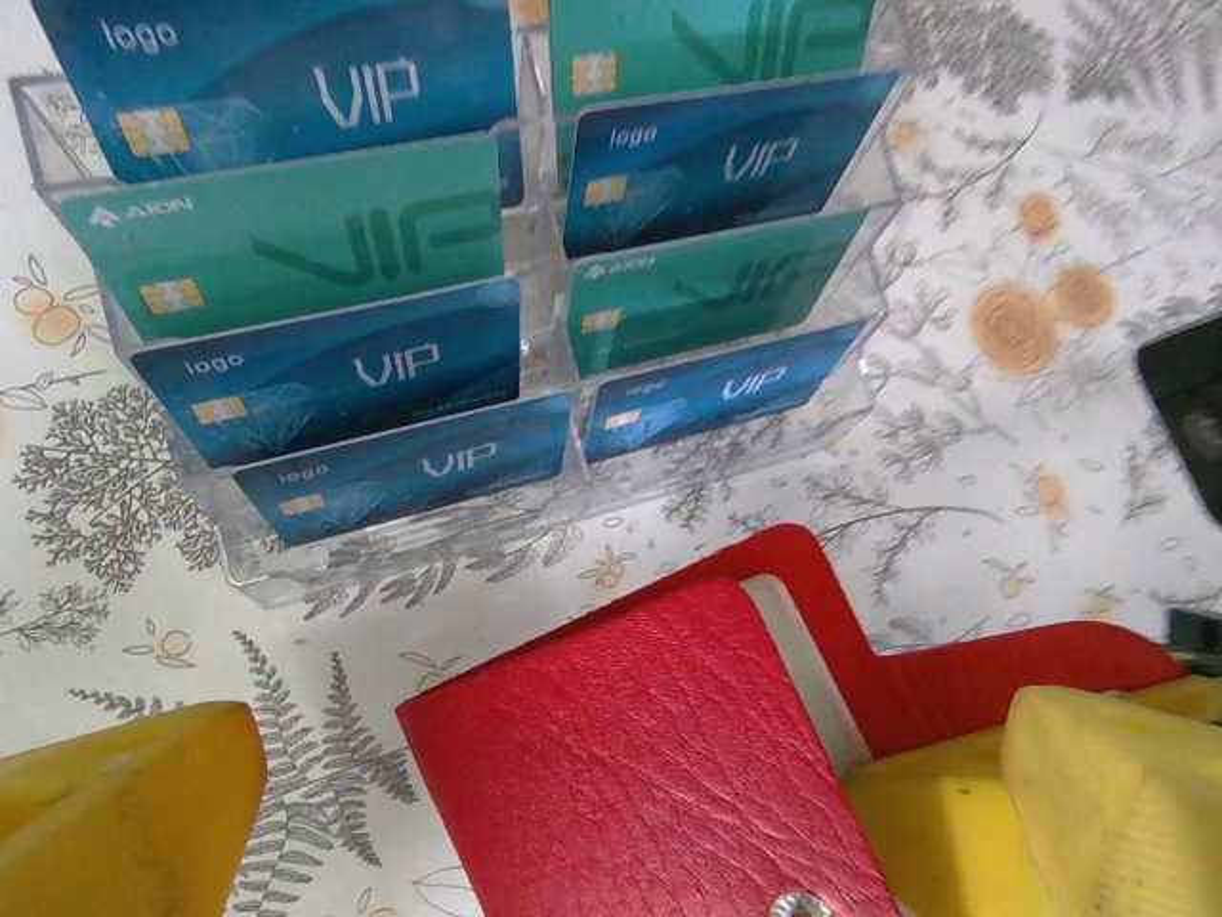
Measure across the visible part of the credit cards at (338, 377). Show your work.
Real span ≈ 8.4 cm
Endpoints: (167, 412), (517, 341)
Span in the image = √((517 - 167)² + (412 - 341)²) = 357 px
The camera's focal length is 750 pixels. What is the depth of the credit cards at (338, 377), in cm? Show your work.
Distance = focal length · real span / span in the image = 750 · 8.4 / 357 = 17.6 cm
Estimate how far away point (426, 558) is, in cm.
23.1
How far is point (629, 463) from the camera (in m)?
0.250
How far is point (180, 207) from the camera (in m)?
0.147
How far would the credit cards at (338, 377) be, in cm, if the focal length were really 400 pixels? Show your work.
Distance = focal length · real span / span in the image = 400 · 8.4 / 357 = 9.4 cm
